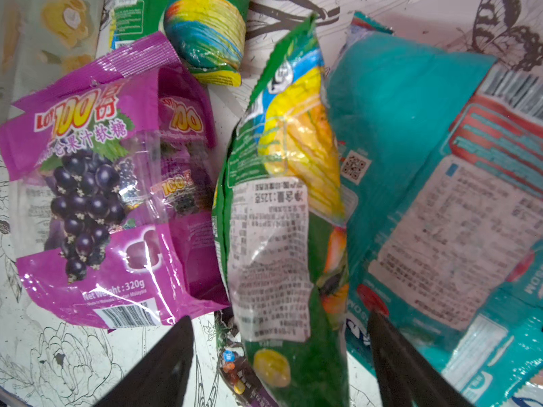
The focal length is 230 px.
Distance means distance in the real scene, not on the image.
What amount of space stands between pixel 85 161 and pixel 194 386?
0.666 feet

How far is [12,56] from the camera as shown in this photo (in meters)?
0.167

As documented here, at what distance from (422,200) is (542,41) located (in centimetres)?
14.4

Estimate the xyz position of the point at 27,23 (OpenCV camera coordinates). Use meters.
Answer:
(-0.174, -0.121, 0.168)

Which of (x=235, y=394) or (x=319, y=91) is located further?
(x=235, y=394)

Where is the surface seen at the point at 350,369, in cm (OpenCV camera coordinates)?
(6.2, 12.1, 18.0)

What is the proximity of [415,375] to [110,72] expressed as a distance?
221 millimetres

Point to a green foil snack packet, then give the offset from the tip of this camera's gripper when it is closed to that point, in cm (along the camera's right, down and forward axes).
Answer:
[278,229], offset (0.0, -3.9, -0.9)

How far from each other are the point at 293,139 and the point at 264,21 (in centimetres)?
14.9

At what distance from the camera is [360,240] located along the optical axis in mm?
109

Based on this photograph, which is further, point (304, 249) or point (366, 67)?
point (366, 67)

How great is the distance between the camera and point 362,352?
0.118 meters

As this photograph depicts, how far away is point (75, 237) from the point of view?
15.9cm

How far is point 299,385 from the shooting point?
0.084 metres

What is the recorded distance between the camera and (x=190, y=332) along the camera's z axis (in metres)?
0.093

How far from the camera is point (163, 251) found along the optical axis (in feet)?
0.474

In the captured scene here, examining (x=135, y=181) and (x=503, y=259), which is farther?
(x=135, y=181)

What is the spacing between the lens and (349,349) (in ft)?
0.402
